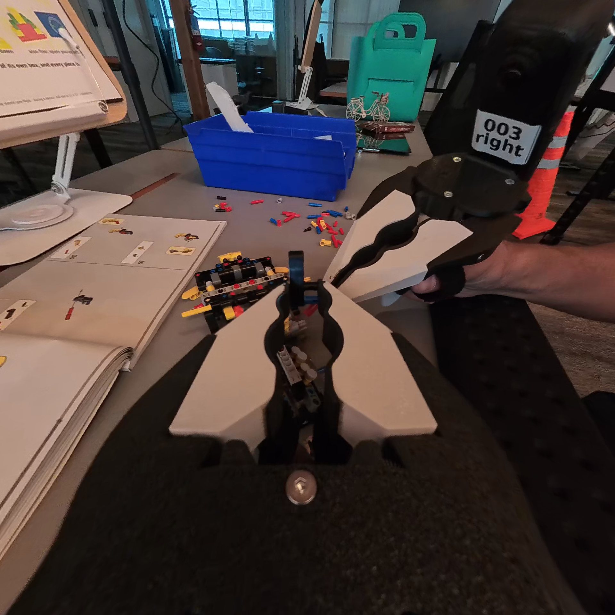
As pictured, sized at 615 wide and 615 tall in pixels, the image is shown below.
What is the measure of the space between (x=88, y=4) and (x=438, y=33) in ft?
17.645

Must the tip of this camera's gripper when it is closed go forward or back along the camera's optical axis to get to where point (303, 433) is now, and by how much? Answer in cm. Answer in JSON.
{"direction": "forward", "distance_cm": 3.1}

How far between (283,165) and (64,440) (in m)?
0.461

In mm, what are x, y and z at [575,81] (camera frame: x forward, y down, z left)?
(129, -113, -134)

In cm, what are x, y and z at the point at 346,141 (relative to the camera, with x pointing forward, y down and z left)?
(58.2, -37.5, -8.8)

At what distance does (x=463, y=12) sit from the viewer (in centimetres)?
442.5

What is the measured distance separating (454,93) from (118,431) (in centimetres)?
157.2

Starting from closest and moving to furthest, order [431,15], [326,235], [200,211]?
[326,235] → [200,211] → [431,15]

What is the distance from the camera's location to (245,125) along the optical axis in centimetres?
42.3

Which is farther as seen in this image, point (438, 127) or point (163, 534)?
point (438, 127)

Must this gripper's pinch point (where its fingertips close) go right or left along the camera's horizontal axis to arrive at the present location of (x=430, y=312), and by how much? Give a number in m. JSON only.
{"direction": "right", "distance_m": 0.134}

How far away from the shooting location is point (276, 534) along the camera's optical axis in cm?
4.4

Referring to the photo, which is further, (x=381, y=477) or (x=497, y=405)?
(x=497, y=405)

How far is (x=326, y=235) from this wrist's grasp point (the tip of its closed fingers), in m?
0.266

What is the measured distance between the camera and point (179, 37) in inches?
126.44

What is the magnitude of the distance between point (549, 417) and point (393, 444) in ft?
0.647

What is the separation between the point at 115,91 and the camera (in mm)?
388

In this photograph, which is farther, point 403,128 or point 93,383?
point 403,128

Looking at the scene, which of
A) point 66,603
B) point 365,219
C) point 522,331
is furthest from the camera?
point 522,331

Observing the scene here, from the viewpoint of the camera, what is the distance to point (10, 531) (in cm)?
14.2

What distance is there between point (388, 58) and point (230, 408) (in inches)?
55.98

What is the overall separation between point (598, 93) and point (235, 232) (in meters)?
0.776

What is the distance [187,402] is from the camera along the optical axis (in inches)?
2.75

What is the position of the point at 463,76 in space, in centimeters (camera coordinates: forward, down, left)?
(108.1, -96.8, -65.3)

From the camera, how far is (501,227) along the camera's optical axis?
16.0cm

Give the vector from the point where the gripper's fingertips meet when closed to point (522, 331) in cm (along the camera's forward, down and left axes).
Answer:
(8.8, 3.6, -20.1)

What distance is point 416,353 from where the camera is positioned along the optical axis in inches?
3.41
